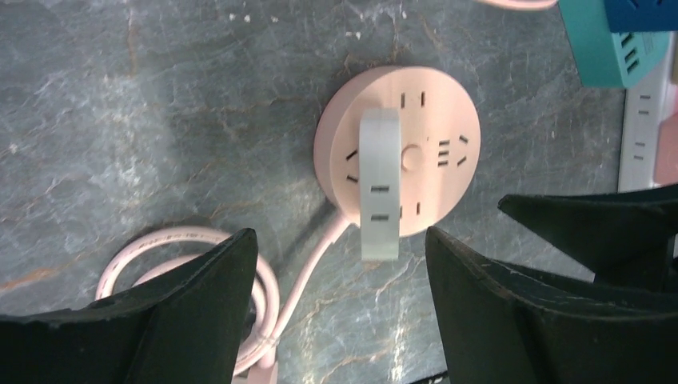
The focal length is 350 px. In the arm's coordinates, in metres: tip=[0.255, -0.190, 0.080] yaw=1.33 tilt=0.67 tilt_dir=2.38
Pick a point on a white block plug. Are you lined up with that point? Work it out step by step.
White block plug: at (379, 184)
Going straight down, the gripper lands at: (298, 190)
Error right in the picture ≈ 0.013 m
Error up in the picture ≈ 0.025 m
Picture right, in the arm's axes = (cos(yaw), sin(yaw)) = (cos(1.33), sin(1.33)) = (0.238, 0.971)
Picture up, in the arm's axes = (-sin(yaw), cos(yaw)) = (-0.971, 0.238)
Move = error right · picture right + error up · picture up = 0.013 · (0.238, 0.971) + 0.025 · (-0.971, 0.238) = (-0.021, 0.019) m
Goal = tip + move = (0.255, -0.190) + (-0.021, 0.019) = (0.234, -0.171) m
Length of the move = √((-0.021)² + 0.019²) = 0.028 m
Lined up (within 0.02 m)? 0.028 ≥ 0.02, so no
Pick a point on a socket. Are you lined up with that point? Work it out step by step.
Socket: at (424, 105)
Going straight down, the gripper lands at: (298, 190)
Error right in the picture ≈ 0.066 m
Error up in the picture ≈ 0.051 m
Picture right, in the arm's axes = (cos(yaw), sin(yaw)) = (cos(1.33), sin(1.33)) = (0.238, 0.971)
Picture up, in the arm's axes = (-sin(yaw), cos(yaw)) = (-0.971, 0.238)
Move = error right · picture right + error up · picture up = 0.066 · (0.238, 0.971) + 0.051 · (-0.971, 0.238) = (-0.034, 0.076) m
Goal = tip + move = (0.255, -0.190) + (-0.034, 0.076) = (0.221, -0.114) m
Length of the move = √((-0.034)² + 0.076²) = 0.083 m
Lined up (within 0.02 m)? 0.083 ≥ 0.02, so no
